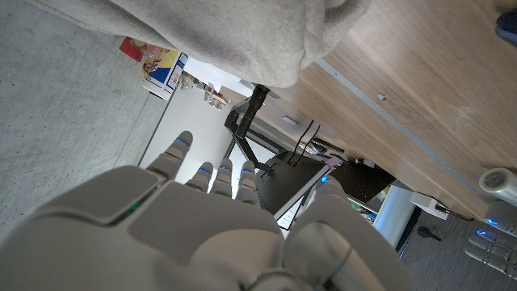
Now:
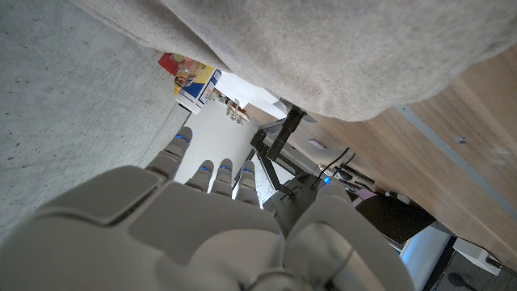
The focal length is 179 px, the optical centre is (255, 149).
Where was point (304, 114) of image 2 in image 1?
[268, 90]
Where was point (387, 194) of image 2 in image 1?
[356, 161]
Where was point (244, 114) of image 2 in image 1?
[221, 98]
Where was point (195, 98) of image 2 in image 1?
[163, 83]
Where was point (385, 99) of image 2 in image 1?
[283, 59]
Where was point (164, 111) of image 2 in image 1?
[137, 101]
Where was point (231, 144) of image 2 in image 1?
[214, 132]
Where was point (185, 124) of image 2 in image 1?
[165, 114]
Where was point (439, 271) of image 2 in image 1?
[411, 227]
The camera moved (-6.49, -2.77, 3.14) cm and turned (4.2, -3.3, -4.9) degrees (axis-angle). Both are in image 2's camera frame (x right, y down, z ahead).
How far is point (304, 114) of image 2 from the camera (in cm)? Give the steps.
In image 1: (268, 90)
Lens distortion: small
With the camera's turn undone = (268, 90) rotated by (-4.2, 3.3, 4.9) degrees = (282, 106)
Parallax in x = 282 - 304 = -22 px
Pixels from centre = 282 - 255 = 27 px
Depth = (focal length × move right - pixels from centre × move ahead) / parallax = (179 × (-6.49) - 27 × 3.14) / (-22) = (-1161.71 - 84.78) / (-22) = -1246.49 / (-22) = 56.7 cm
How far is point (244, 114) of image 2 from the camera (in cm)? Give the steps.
In image 1: (221, 98)
Lens distortion: small
With the camera's turn undone = (221, 98) rotated by (-4.2, 3.3, 4.9) degrees = (236, 110)
Parallax in x = 236 - 244 = -8 px, too small to triangulate
Estimated depth ≈ 133.0 cm
